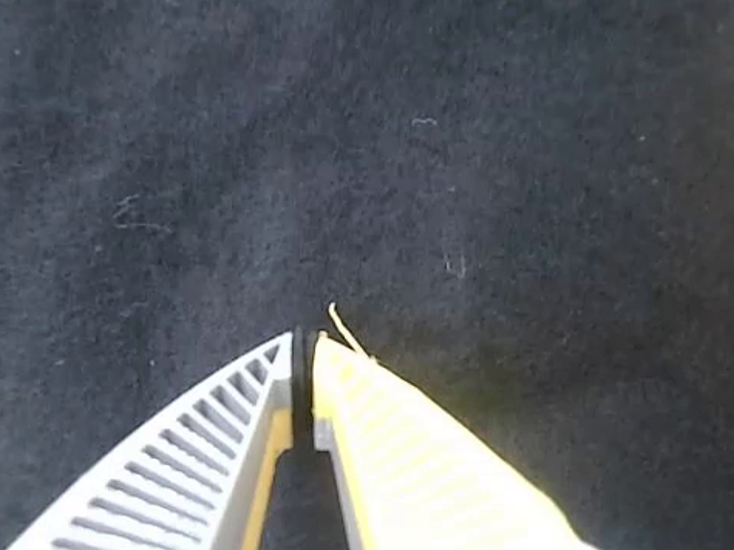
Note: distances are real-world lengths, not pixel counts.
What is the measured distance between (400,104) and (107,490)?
0.087 metres

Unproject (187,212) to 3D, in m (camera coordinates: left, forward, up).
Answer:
(0.034, 0.133, 0.012)

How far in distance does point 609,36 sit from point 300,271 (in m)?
0.076

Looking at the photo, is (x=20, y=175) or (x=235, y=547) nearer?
(x=235, y=547)

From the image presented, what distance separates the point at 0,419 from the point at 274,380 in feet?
0.187

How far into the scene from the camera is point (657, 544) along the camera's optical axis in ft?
0.439

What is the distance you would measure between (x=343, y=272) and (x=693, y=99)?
0.076 m

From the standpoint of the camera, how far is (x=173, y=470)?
0.308ft

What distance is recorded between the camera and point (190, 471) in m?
0.094

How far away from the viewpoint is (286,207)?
0.134 metres

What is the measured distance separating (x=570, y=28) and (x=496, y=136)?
2.6cm

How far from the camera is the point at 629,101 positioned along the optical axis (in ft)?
0.454

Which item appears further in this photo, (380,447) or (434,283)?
(434,283)

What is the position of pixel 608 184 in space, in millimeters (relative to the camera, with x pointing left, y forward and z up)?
(-46, 137, 17)

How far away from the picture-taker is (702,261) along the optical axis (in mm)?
137

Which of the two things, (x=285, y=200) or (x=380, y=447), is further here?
(x=285, y=200)

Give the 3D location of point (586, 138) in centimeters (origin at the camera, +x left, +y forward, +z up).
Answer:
(-4.2, 13.7, 2.7)

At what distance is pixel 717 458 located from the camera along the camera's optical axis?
0.443 feet

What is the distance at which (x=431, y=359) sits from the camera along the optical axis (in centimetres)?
13.4

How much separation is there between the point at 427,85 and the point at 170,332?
69 millimetres

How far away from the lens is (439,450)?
97 mm
